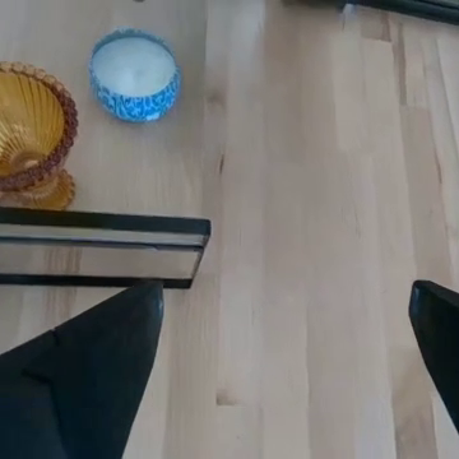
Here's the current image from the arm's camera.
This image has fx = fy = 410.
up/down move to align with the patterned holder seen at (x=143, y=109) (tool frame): up by 3.2 centimeters
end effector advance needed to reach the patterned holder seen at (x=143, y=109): 21.1 centimeters
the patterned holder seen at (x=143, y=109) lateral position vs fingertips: left by 8.9 centimeters
